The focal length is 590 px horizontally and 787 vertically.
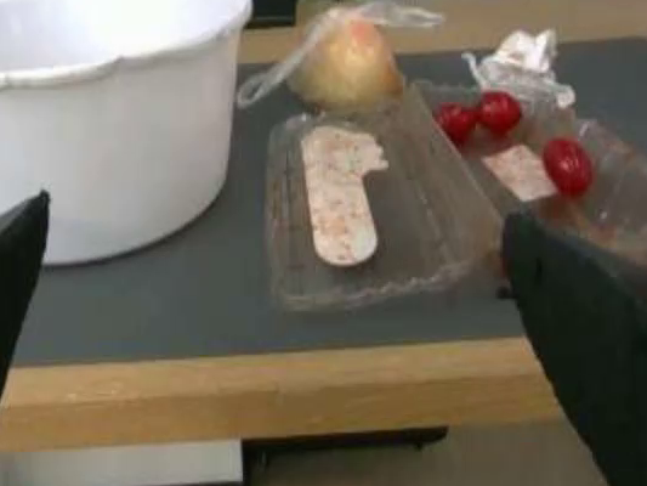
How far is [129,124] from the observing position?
0.960ft

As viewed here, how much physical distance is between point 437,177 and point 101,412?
228mm

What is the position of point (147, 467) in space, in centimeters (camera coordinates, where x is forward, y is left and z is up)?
(123.1, 37.9, -36.3)

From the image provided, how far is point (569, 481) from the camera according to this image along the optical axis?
4.525ft

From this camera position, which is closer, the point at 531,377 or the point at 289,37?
the point at 531,377

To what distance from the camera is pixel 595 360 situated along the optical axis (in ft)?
0.343

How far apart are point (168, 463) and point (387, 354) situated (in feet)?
3.485

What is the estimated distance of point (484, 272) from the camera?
0.323m

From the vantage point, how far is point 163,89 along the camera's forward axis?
0.297 meters

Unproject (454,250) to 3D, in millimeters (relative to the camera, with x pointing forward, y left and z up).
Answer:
(333, -69, -3)

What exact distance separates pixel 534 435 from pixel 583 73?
102.7cm

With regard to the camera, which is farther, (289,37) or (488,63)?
(289,37)

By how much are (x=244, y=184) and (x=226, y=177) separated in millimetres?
17

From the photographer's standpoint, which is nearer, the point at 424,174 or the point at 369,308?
the point at 369,308

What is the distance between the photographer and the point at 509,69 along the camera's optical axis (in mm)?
518

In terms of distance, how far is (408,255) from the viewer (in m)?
0.337

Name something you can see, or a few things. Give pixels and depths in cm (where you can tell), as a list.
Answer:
- small clear bag (347, 62)
- clear clamshell tray (424, 197)
- crumpled white tissue (522, 55): 51.4 cm

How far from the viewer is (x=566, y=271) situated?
11.0 centimetres
